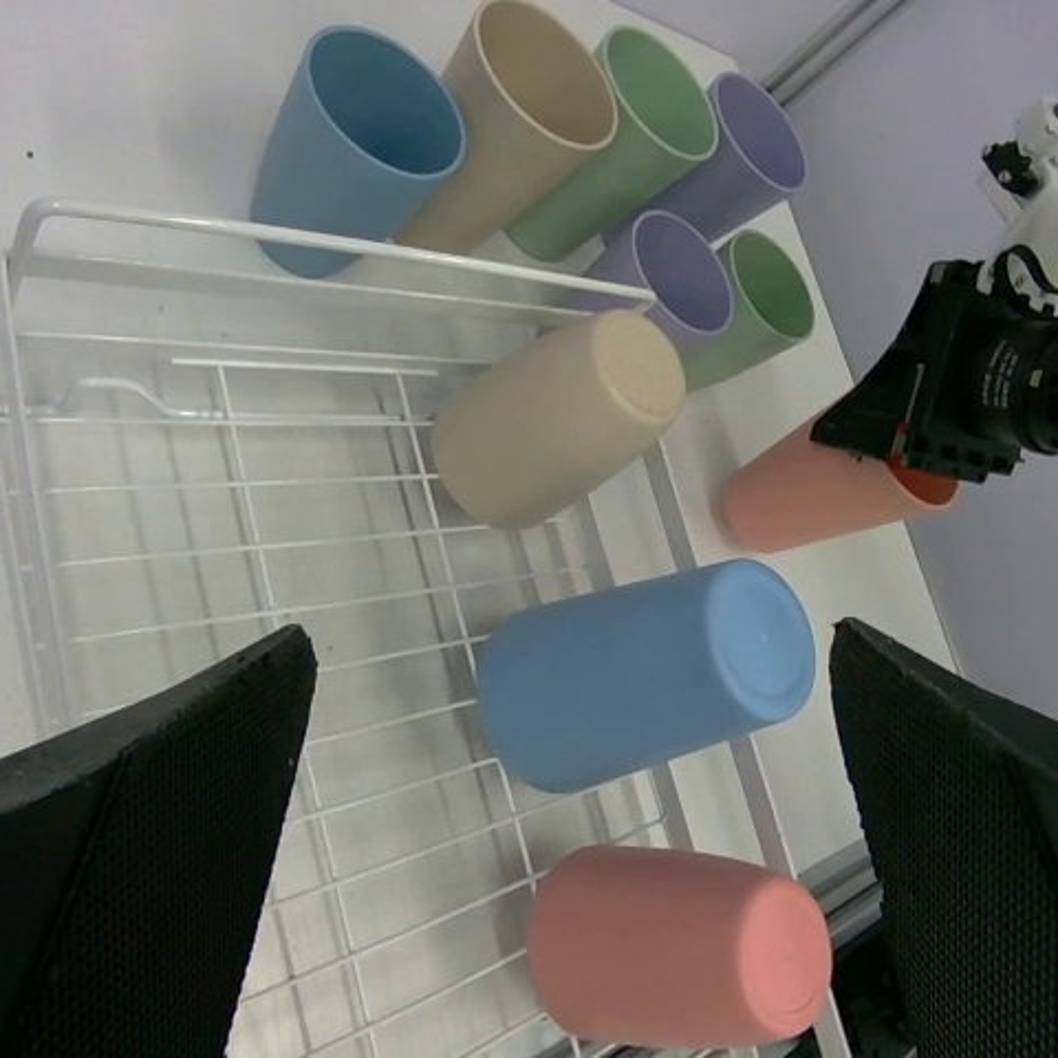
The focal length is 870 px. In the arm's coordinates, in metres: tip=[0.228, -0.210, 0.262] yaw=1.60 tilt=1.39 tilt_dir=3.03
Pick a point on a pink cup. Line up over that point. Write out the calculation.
Pink cup: pixel (657, 946)
Spot straight below the gripper: (164, 817)
Offset right in the picture ~ 0.150 m
Offset up in the picture ~ -0.043 m
Picture right, in the arm's axes = (cos(yaw), sin(yaw)) = (cos(1.60), sin(1.60)) = (-0.029, 1.000)
Picture up, in the arm's axes = (-sin(yaw), cos(yaw)) = (-1.000, -0.029)
Move = offset right * picture right + offset up * picture up = 0.150 * (-0.029, 1.000) + (-0.043) * (-1.000, -0.029) = (0.039, 0.151) m
Goal = tip + move = (0.228, -0.210) + (0.039, 0.151) = (0.267, -0.059) m
Distance to move = sqrt(0.039**2 + 0.151**2) = 0.156 m
Lined up to begin with (within 0.02 m)? 0.156 >= 0.02, so no
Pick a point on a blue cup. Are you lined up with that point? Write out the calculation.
Blue cup: pixel (602, 684)
Spot straight below the gripper: (164, 817)
Offset right in the picture ~ 0.117 m
Offset up in the picture ~ 0.047 m
Picture right, in the arm's axes = (cos(yaw), sin(yaw)) = (cos(1.60), sin(1.60)) = (-0.029, 1.000)
Picture up, in the arm's axes = (-sin(yaw), cos(yaw)) = (-1.000, -0.029)
Move = offset right * picture right + offset up * picture up = 0.117 * (-0.029, 1.000) + 0.047 * (-1.000, -0.029) = (-0.050, 0.116) m
Goal = tip + move = (0.228, -0.210) + (-0.050, 0.116) = (0.178, -0.094) m
Distance to move = sqrt((-0.050)**2 + 0.116**2) = 0.126 m
Lined up (within 0.02 m)? 0.126 >= 0.02, so no
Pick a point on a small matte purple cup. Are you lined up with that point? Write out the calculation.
Small matte purple cup: pixel (657, 254)
Spot straight below the gripper: (164, 817)
Offset right in the picture ~ 0.187 m
Offset up in the picture ~ 0.327 m
Picture right, in the arm's axes = (cos(yaw), sin(yaw)) = (cos(1.60), sin(1.60)) = (-0.029, 1.000)
Picture up, in the arm's axes = (-sin(yaw), cos(yaw)) = (-1.000, -0.029)
Move = offset right * picture right + offset up * picture up = 0.187 * (-0.029, 1.000) + 0.327 * (-1.000, -0.029) = (-0.332, 0.178) m
Goal = tip + move = (0.228, -0.210) + (-0.332, 0.178) = (-0.104, -0.032) m
Distance to move = sqrt((-0.332)**2 + 0.178**2) = 0.377 m
Lined up (within 0.02 m)? 0.377 >= 0.02, so no
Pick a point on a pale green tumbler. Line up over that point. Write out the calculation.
Pale green tumbler: pixel (642, 148)
Spot straight below the gripper: (164, 817)
Offset right in the picture ~ 0.141 m
Offset up in the picture ~ 0.346 m
Picture right, in the arm's axes = (cos(yaw), sin(yaw)) = (cos(1.60), sin(1.60)) = (-0.029, 1.000)
Picture up, in the arm's axes = (-sin(yaw), cos(yaw)) = (-1.000, -0.029)
Move = offset right * picture right + offset up * picture up = 0.141 * (-0.029, 1.000) + 0.346 * (-1.000, -0.029) = (-0.350, 0.131) m
Goal = tip + move = (0.228, -0.210) + (-0.350, 0.131) = (-0.122, -0.079) m
Distance to move = sqrt((-0.350)**2 + 0.131**2) = 0.374 m
Lined up to begin with (within 0.02 m)? 0.374 >= 0.02, so no
